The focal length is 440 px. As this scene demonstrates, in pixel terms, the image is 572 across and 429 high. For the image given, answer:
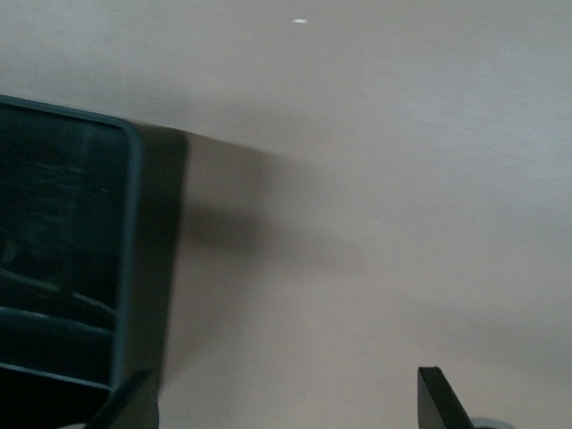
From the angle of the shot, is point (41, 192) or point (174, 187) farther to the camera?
point (41, 192)

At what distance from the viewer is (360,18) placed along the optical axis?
294 mm

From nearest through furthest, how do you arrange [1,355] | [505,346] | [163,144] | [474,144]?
[163,144] < [474,144] < [505,346] < [1,355]

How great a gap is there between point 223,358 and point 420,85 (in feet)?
0.841

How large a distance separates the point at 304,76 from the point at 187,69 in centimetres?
8.4

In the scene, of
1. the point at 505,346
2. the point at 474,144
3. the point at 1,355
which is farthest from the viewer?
the point at 1,355

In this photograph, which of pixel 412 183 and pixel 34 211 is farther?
pixel 34 211

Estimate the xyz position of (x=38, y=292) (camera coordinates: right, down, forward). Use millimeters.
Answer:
(-192, 61, 356)

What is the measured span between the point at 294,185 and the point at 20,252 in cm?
21.8

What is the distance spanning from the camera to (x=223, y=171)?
0.327m

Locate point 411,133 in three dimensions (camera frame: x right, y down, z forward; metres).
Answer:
(0.088, -0.057, 0.304)

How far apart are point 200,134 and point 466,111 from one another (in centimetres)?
18.7

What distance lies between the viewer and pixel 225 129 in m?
0.322

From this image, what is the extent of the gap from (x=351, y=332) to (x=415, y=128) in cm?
16.0

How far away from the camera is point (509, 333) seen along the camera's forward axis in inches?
12.67

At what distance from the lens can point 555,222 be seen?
301 millimetres

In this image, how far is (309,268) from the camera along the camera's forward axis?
334 millimetres

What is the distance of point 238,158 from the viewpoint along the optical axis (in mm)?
324

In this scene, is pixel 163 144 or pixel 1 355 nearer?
pixel 163 144

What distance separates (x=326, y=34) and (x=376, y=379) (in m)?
0.260

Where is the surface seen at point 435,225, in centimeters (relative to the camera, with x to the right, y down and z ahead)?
(10.8, 0.8, 31.4)

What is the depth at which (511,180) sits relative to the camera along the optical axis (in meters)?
0.300

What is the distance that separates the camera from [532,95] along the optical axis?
287 millimetres
